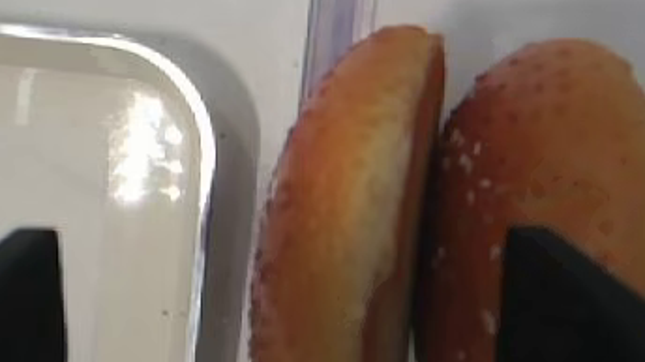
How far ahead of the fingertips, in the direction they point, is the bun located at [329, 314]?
around 1.4 centimetres
